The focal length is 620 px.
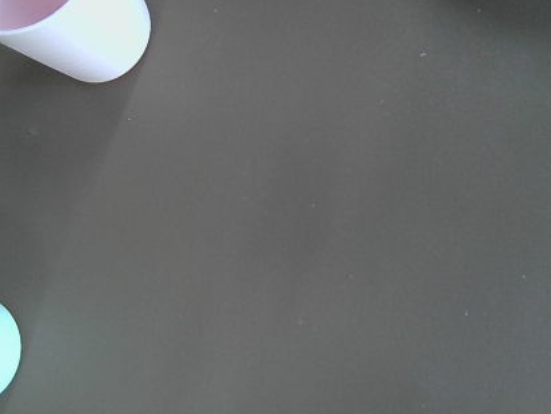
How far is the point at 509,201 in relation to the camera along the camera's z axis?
0.288 meters

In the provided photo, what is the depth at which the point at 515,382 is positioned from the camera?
0.273 metres

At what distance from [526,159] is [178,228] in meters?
0.169

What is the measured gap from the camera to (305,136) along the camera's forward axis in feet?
1.019

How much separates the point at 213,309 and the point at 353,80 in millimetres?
132

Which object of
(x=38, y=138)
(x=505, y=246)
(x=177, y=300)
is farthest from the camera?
(x=38, y=138)

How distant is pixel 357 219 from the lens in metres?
0.298

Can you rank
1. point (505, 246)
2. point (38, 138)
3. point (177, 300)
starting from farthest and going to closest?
1. point (38, 138)
2. point (177, 300)
3. point (505, 246)

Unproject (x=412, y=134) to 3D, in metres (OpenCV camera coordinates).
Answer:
(0.065, -0.035, 0.301)

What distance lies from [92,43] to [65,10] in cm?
3.4

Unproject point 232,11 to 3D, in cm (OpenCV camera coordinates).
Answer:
(-2.3, -10.2, 33.0)

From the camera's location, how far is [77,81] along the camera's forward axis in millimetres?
339

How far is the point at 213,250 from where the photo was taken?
30.8 centimetres

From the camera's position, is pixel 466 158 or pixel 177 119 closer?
pixel 466 158

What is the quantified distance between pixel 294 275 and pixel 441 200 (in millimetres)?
77

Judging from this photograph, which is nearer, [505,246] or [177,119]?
[505,246]

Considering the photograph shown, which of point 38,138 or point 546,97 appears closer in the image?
point 546,97

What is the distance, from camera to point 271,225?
0.305m

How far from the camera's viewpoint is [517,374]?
0.897ft

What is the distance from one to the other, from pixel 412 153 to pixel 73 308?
18.7cm

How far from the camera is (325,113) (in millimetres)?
311

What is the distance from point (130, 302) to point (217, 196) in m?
0.070

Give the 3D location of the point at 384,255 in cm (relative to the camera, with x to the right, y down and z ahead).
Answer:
(5.1, 2.3, 29.3)
